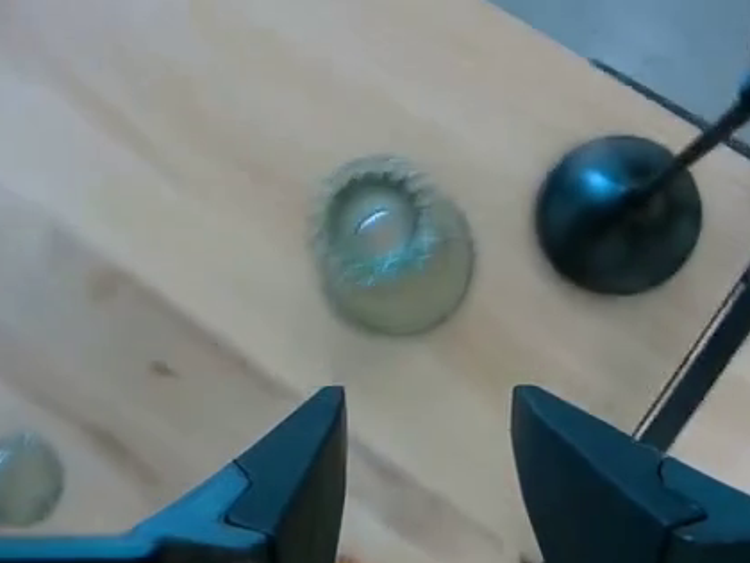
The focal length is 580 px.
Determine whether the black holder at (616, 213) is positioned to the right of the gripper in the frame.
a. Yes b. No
a
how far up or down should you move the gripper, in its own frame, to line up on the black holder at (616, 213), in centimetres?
1.4 centimetres up.
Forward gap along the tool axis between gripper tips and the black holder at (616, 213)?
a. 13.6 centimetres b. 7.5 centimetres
a
